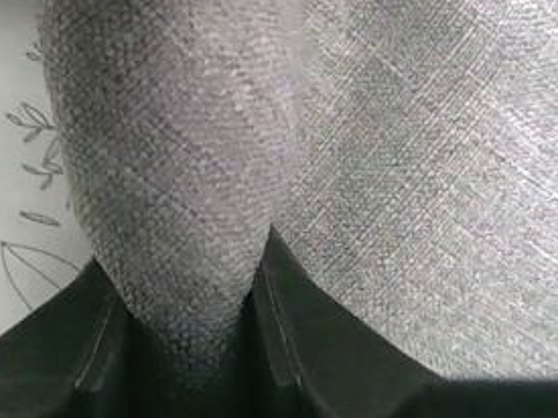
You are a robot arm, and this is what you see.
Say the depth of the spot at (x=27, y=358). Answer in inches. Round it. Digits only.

3

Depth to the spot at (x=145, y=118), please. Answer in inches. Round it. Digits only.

4

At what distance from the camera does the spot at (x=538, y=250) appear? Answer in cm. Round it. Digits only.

16

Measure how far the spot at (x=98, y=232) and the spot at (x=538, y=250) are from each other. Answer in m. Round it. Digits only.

0.09

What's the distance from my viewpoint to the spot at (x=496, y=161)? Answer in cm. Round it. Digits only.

15

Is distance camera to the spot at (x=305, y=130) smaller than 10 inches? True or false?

true

